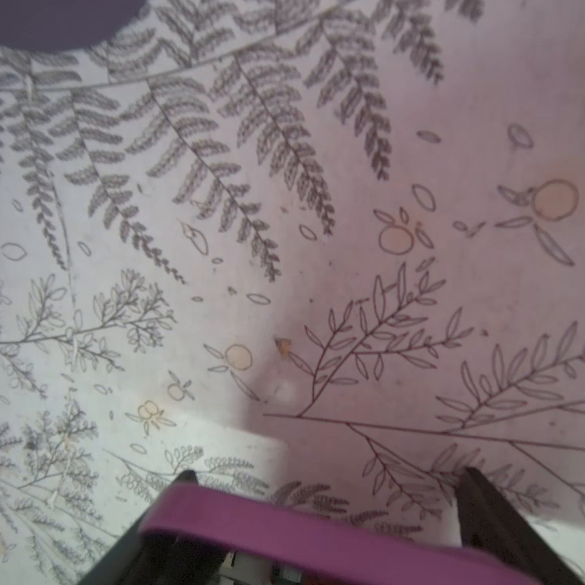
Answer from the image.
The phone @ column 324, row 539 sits 5.5 cm from the camera.
